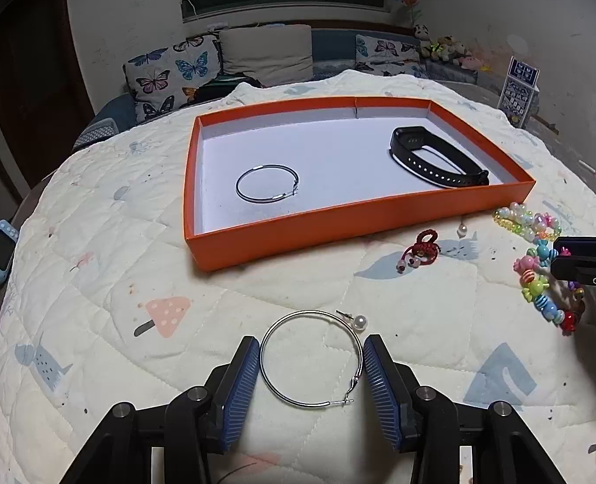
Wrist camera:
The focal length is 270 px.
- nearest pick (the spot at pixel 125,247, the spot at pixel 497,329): the spot at pixel 497,329
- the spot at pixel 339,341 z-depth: 0.126 metres
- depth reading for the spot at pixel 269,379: 0.114 metres
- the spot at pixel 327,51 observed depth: 1.621 metres
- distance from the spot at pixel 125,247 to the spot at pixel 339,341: 0.169 metres
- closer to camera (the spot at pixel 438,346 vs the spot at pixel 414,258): the spot at pixel 438,346
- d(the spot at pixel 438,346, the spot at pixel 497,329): 0.044 metres
